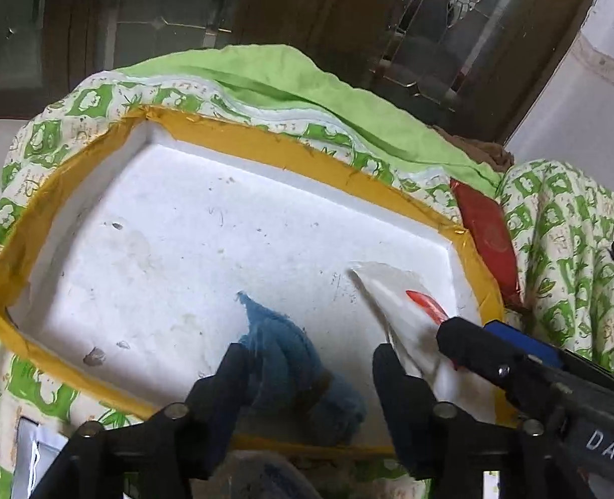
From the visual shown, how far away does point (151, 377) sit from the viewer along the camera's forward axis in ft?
0.420

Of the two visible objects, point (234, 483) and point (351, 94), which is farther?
point (351, 94)

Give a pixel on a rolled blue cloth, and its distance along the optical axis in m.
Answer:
(293, 359), 0.131 m

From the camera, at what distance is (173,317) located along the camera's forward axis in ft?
0.502

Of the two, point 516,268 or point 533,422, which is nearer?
point 533,422

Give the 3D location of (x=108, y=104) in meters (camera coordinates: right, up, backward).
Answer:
(-0.178, 0.134, -0.214)

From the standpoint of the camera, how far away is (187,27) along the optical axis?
2.397 ft

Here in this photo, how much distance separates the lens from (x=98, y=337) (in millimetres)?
128

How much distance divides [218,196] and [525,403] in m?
0.217

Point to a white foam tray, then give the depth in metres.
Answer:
(162, 243), 0.177 metres

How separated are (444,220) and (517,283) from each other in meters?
0.112

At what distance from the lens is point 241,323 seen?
6.54 inches

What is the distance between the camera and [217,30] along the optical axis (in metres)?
0.747

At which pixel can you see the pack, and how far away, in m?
(393, 299), 0.173 m

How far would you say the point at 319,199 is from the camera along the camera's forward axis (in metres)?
0.249

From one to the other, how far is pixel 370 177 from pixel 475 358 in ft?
0.526

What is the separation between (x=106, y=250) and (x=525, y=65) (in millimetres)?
1200

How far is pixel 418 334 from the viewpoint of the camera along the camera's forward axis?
0.528 feet

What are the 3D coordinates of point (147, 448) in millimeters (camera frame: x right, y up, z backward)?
(-41, -49, -58)

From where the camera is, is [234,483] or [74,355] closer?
[234,483]
